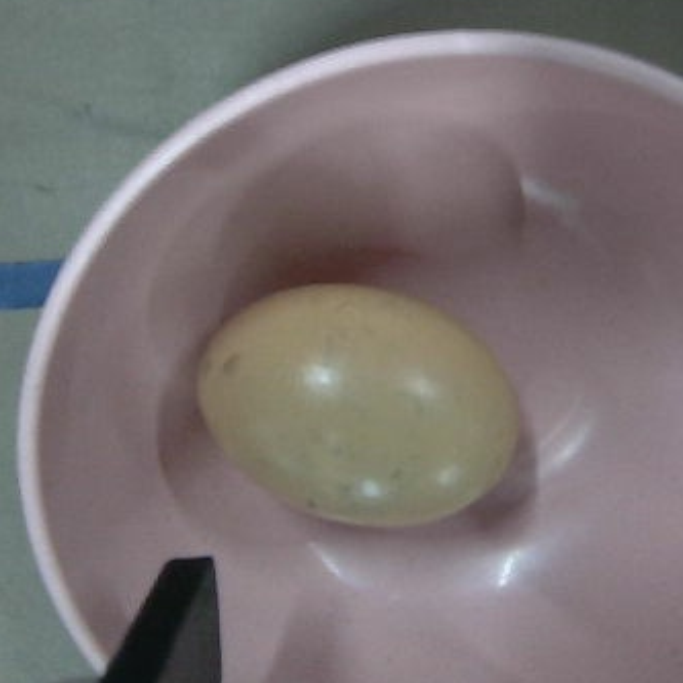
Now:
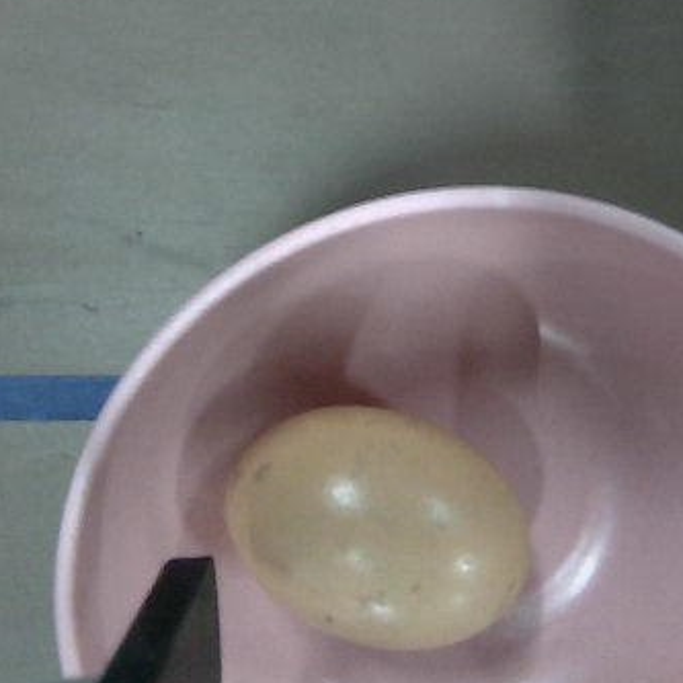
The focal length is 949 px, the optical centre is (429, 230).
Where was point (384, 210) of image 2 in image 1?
[332, 64]
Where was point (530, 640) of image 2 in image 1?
[526, 500]
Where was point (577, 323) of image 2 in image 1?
[563, 177]
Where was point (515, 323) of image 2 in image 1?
[496, 180]
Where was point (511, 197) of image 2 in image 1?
[482, 42]
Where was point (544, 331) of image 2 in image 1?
[527, 187]
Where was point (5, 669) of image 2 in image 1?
[3, 554]
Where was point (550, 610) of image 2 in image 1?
[546, 469]
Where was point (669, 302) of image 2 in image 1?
[658, 150]
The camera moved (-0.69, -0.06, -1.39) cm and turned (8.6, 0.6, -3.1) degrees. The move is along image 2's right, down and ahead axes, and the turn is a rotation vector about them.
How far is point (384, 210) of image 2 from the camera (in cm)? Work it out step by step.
In image 1: (332, 64)
Lens distortion: small
With the camera's turn undone = (332, 64) rotated by (-8.6, -0.6, 3.1) degrees = (329, 203)
Disparity in x = 329 - 384 = -55 px
Pixels from centre = 329 - 429 = -100 px
Depth = (focal length * move right - pixels from centre * move ahead) / disparity = (949 * (-0.69) - (-100) * (-1.39)) / (-55) = (-654.81 - 139) / (-55) = -793.81 / (-55) = 14.4 cm
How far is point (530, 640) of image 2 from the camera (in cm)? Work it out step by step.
In image 1: (526, 500)
Lens distortion: small
With the camera's turn undone = (526, 500) rotated by (-8.6, -0.6, 3.1) degrees = (502, 667)
Disparity in x = 502 - 530 = -28 px
Pixels from centre = 502 - 429 = 73 px
Depth = (focal length * move right - pixels from centre * move ahead) / disparity = (949 * (-0.69) - 73 * (-1.39)) / (-28) = (-654.81 - (-101.47)) / (-28) = -553.34 / (-28) = 19.8 cm
